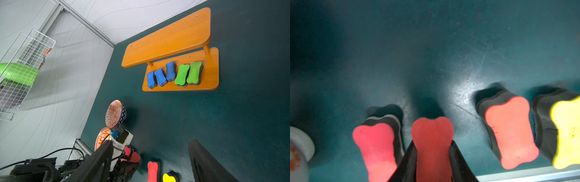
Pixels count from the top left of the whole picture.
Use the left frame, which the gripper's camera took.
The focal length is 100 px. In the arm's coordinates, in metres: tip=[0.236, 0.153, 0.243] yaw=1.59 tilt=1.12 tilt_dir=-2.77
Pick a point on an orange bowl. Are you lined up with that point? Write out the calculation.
Orange bowl: pixel (114, 113)
Where the gripper would land if lowered straight down: (203, 153)
Gap right in the picture ~ -0.332 m
Gap up in the picture ~ 0.148 m
Picture right, in the arm's axes = (cos(yaw), sin(yaw)) = (cos(1.59), sin(1.59)) = (-0.019, 1.000)
Picture up, in the arm's axes = (-sin(yaw), cos(yaw)) = (-1.000, -0.019)
Move = gap right * picture right + gap up * picture up = -0.332 * (-0.019, 1.000) + 0.148 * (-1.000, -0.019) = (-0.142, -0.335) m
Goal = tip + move = (0.236, 0.153) + (-0.142, -0.335) = (0.094, -0.182) m
Distance to move = sqrt((-0.142)**2 + (-0.335)**2) = 0.364 m
Lined up (within 0.02 m)? 0.364 >= 0.02, so no
